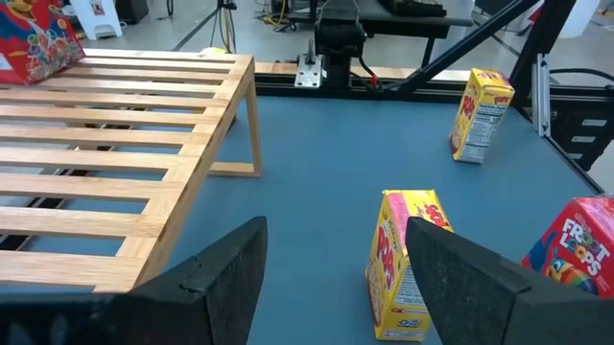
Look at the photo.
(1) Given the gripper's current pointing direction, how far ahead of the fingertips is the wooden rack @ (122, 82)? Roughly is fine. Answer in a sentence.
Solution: The fingertips would draw even with the wooden rack @ (122, 82) after a forward move of 8 inches.
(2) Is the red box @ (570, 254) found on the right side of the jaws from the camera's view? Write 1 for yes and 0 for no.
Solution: 1
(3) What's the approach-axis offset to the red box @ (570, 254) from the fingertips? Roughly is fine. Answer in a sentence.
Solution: Along the gripper's pointing direction, the red box @ (570, 254) lies ahead of the fingertips by 5 inches.
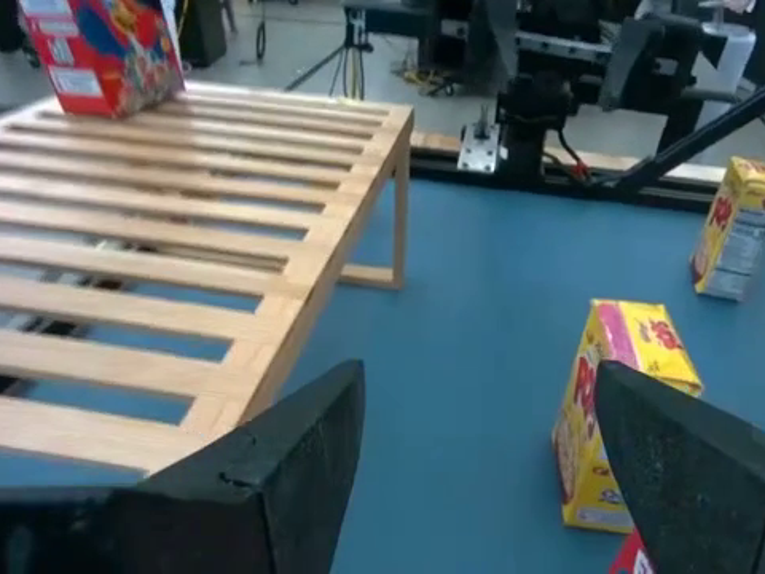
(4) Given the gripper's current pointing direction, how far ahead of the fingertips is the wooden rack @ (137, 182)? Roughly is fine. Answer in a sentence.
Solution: The fingertips would draw even with the wooden rack after a forward move of 7 inches.
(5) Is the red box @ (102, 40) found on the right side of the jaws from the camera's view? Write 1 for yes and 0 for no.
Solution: 0
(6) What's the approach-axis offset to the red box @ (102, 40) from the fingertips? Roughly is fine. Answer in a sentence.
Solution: Along the gripper's pointing direction, the red box @ (102, 40) lies ahead of the fingertips by 10 inches.
